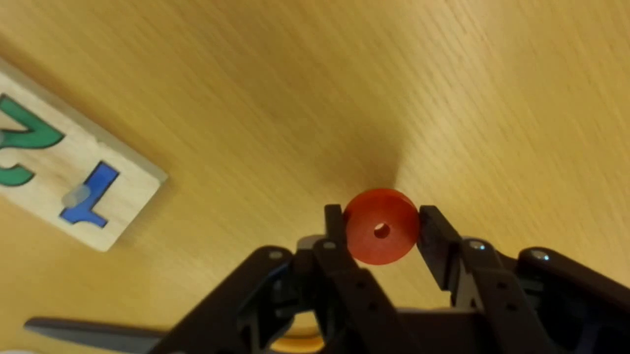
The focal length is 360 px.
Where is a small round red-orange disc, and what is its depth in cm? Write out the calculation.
Position in the image: (381, 218)
Edge pixels: (378, 189), (387, 263)
Apparent size = sqrt((387 - 378)**2 + (263 - 189)**2) = 75 px
Physical size ~ 3.5 cm
Depth = focal length * physical size / apparent size = 360 * 3.5 / 75 = 16.8 cm
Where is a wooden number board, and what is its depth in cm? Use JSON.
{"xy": [77, 178], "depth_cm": 17.0}
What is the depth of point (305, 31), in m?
0.162
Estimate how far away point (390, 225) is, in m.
0.161
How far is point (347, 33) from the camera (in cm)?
16.4
